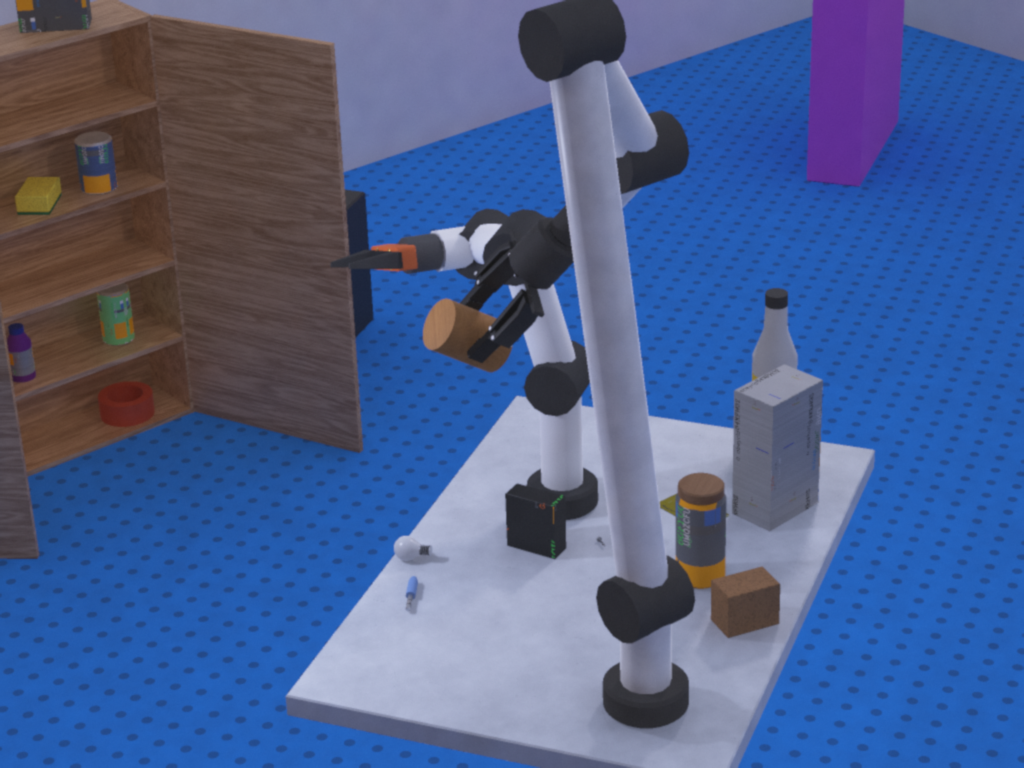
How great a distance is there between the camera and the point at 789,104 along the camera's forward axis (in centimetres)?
627.3

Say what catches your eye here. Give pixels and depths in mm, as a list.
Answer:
- cylinder (460, 333): 2556 mm

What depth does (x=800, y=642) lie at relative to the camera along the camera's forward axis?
13.004 ft

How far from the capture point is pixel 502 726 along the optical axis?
2.52 metres

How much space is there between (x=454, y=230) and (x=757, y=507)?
537 millimetres

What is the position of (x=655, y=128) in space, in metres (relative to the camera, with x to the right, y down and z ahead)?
(0.155, -0.276, 2.416)

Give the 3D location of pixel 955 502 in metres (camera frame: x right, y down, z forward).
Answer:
(0.865, 0.231, 4.365)

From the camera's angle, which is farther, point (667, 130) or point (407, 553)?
point (407, 553)

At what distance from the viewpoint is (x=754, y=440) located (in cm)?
282.3

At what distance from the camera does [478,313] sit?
2585mm

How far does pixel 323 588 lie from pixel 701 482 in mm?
1586

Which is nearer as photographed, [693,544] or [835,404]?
[693,544]

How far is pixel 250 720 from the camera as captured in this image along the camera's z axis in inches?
150.00

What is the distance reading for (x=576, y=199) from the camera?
2297 mm

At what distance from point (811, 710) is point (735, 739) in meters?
1.34

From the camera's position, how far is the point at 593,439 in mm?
3087

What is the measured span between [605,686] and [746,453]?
451mm

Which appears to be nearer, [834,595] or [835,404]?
[834,595]
